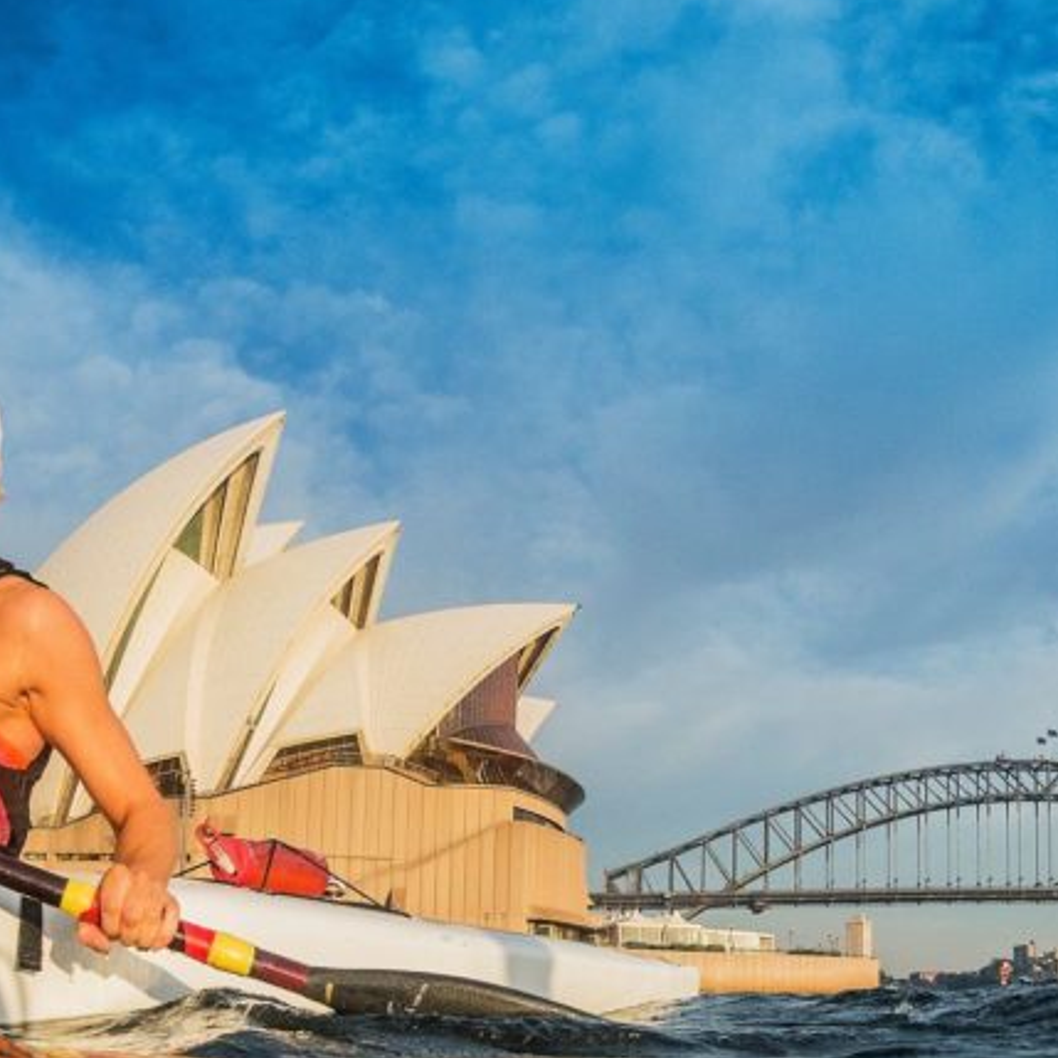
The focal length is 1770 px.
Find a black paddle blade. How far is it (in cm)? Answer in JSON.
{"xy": [432, 997], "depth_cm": 272.8}
